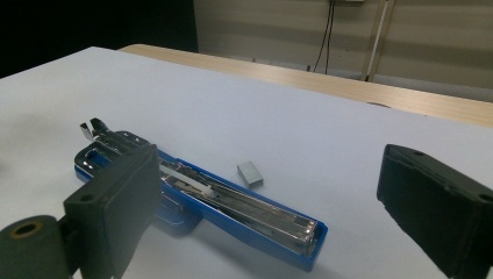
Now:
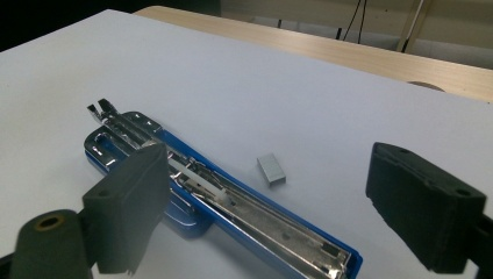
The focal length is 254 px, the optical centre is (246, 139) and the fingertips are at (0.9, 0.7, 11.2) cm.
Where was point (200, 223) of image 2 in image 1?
[188, 221]
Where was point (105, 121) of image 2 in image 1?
[96, 138]
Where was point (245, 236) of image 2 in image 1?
[230, 220]
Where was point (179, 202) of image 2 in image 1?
[168, 203]
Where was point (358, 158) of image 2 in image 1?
[327, 163]
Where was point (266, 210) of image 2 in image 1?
[247, 199]
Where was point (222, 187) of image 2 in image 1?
[208, 184]
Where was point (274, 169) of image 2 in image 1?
[252, 173]
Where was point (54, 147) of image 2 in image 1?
[41, 166]
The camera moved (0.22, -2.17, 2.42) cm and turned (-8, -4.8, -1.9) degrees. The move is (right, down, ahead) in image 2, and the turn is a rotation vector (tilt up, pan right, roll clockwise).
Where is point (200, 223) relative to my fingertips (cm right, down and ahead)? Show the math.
Match in image 1: (188, 221)
Lens distortion: small
With the camera's turn undone = (188, 221) rotated by (8, 4.8, 1.9) degrees = (210, 181)
Disparity in y = 181 - 223 = -42 px
Pixels from centre = 181 - 139 = 42 px
Depth = (focal length * move down - pixels from centre * move ahead) / disparity = (254 * (-2.17) - 42 * 2.42) / (-42) = (-551.18 - 101.64) / (-42) = -652.82 / (-42) = 15.5 cm
Right of the camera = (x - centre x) * depth / focal length = (200 - 246) * 15.5 / 254 = -2.8 cm
Down from the camera = (y - centre y) * depth / focal length = (223 - 139) * 15.5 / 254 = 5.1 cm
Offset = (right, down, depth) - fingertips = (-2.8, 5.1, 15.5) - (0.9, 0.7, 11.2) = (-3.7, 4.4, 4.3) cm
Between the fingers? no
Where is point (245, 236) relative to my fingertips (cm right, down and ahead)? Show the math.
Match in image 1: (230, 220)
Lens distortion: small
With the camera's turn undone = (230, 220) rotated by (8, 4.8, 1.9) degrees = (250, 182)
Disparity in y = 182 - 236 = -54 px
Pixels from centre = 182 - 139 = 43 px
Depth = (focal length * move down - pixels from centre * move ahead) / disparity = (254 * (-2.17) - 43 * 2.42) / (-54) = (-551.18 - 104.06) / (-54) = -655.24 / (-54) = 12.1 cm
Right of the camera = (x - centre x) * depth / focal length = (245 - 246) * 12.1 / 254 = 0.0 cm
Down from the camera = (y - centre y) * depth / focal length = (236 - 139) * 12.1 / 254 = 4.6 cm
Offset = (right, down, depth) - fingertips = (0.0, 4.6, 12.1) - (0.9, 0.7, 11.2) = (-0.9, 3.9, 0.9) cm
Between the fingers? no
